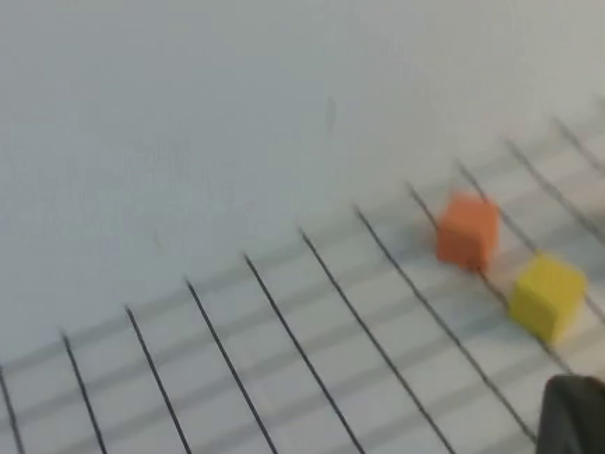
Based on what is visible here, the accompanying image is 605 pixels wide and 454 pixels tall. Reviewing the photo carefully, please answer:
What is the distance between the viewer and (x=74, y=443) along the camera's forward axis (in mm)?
570

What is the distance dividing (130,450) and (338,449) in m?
0.137

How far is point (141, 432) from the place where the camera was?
1.872ft

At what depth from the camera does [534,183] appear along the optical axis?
71.9 cm

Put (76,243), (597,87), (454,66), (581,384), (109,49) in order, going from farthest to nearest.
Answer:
1. (597,87)
2. (454,66)
3. (76,243)
4. (109,49)
5. (581,384)

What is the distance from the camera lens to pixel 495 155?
743 mm

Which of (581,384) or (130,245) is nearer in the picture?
(581,384)

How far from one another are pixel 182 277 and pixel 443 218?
200 millimetres

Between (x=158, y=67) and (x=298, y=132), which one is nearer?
(x=158, y=67)

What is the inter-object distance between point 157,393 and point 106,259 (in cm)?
10.0

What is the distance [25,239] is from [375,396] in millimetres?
254

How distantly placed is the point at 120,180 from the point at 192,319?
13.2cm

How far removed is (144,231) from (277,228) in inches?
4.40

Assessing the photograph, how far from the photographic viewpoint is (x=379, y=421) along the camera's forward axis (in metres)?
0.561

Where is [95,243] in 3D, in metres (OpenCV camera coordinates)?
(-0.142, 0.012, 0.581)

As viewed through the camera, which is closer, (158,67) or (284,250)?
(158,67)

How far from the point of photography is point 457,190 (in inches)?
28.31

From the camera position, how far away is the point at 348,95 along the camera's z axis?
2.021 feet

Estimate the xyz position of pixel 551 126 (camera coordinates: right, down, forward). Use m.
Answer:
(0.219, -0.089, 0.756)

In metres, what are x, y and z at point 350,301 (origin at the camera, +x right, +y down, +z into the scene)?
(0.036, 0.056, 0.639)

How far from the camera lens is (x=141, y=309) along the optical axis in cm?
63.9

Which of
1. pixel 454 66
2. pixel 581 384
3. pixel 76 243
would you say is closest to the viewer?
pixel 581 384

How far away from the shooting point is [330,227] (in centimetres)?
69.1
